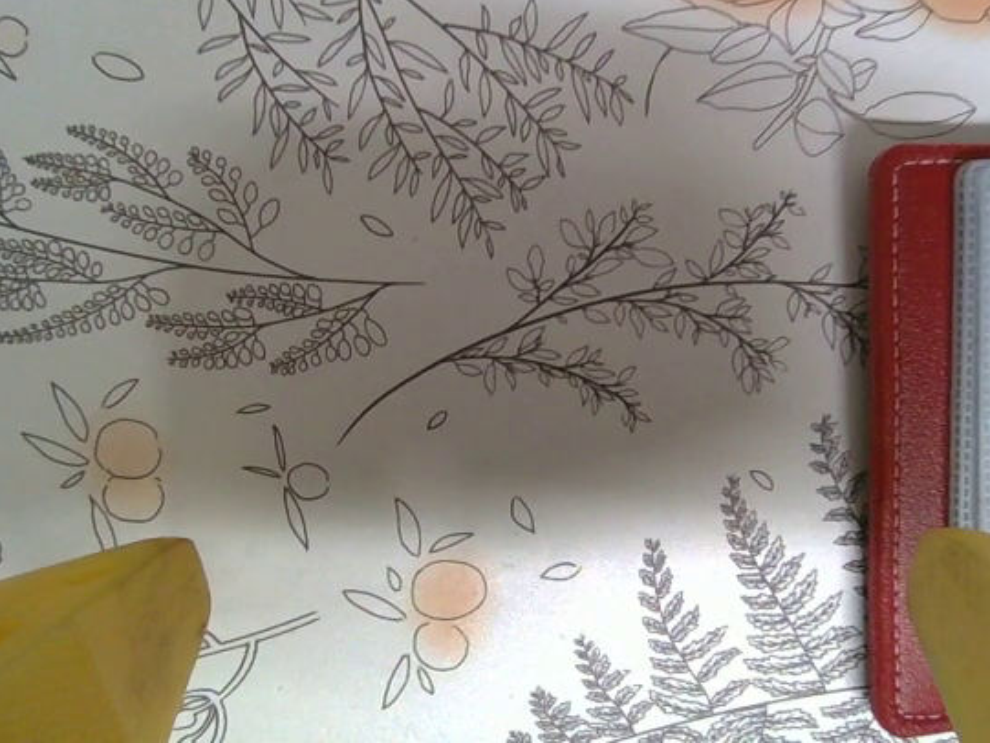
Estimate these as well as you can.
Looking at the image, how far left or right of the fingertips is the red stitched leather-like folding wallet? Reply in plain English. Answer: The lateral move that lines the hand up with the red stitched leather-like folding wallet is 60 mm right.
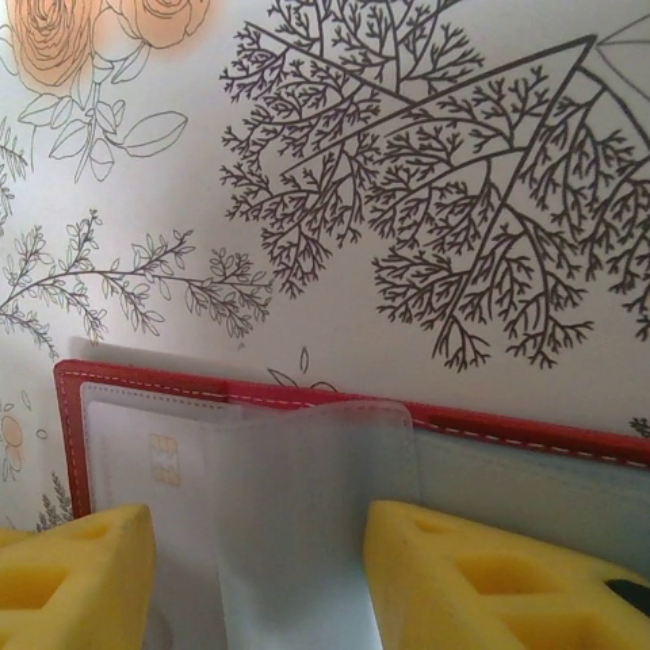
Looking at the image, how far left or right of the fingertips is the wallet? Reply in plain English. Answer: The lateral move that lines the hand up with the wallet is 1 mm left.
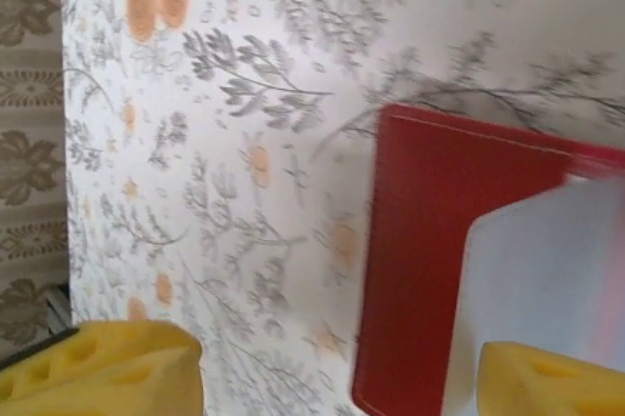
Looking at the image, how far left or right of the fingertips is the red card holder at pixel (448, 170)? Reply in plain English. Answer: The lateral move that lines the hand up with the red card holder is 33 mm right.
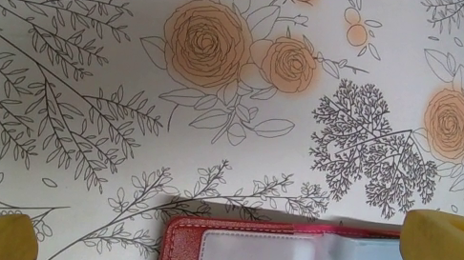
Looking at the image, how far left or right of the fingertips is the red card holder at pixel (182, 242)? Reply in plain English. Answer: The lateral move that lines the hand up with the red card holder is 14 mm left.
